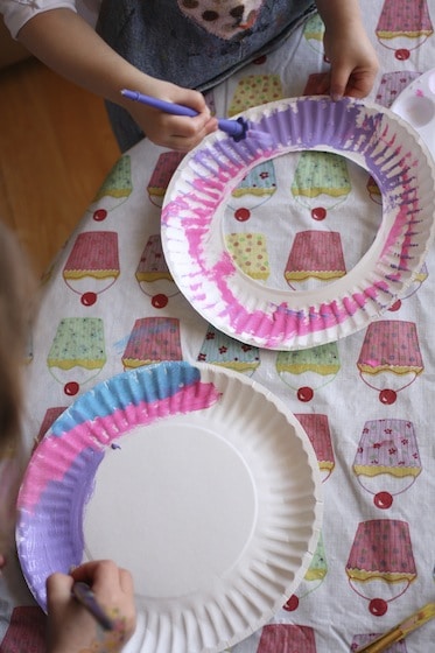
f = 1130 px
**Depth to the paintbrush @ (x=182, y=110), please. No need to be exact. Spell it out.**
Thirty-five inches.

